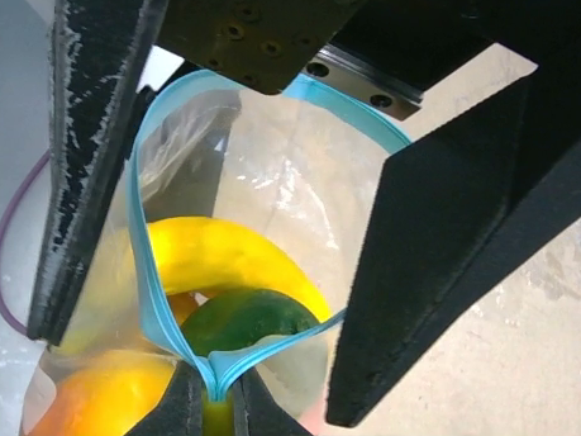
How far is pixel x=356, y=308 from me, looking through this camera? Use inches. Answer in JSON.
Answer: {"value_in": 5.2}
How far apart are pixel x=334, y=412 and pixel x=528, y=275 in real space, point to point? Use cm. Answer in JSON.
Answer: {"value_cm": 46.8}
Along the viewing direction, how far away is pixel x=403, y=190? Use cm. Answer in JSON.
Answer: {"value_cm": 13.7}
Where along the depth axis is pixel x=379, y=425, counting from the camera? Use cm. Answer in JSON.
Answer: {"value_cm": 46.8}
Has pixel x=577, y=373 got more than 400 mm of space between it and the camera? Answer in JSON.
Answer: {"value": true}
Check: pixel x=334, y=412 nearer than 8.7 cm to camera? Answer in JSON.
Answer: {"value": false}
